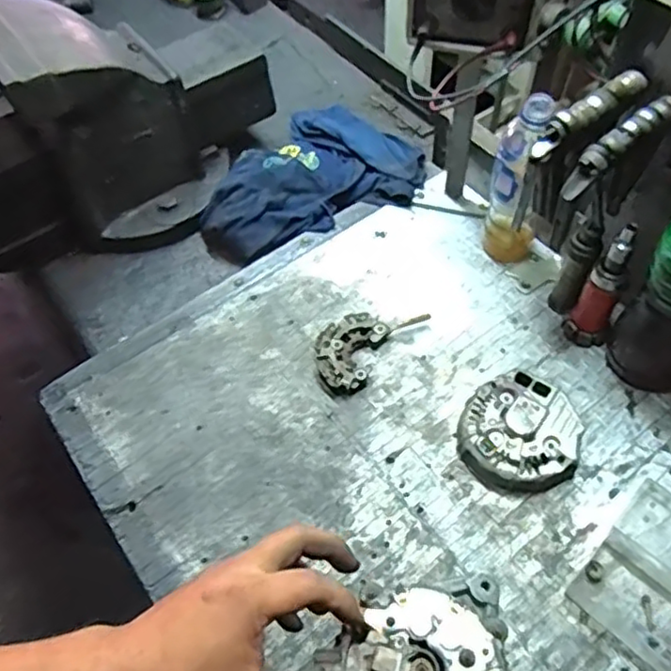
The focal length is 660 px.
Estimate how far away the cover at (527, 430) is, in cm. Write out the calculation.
Edge pixels: (456, 430), (584, 430)
Physical size: about 12.6 cm
Size in the image = 584 - 456 = 128 px
Depth = focal length * physical size / size in the image = 660 * 12.6 / 128 = 65.0 cm
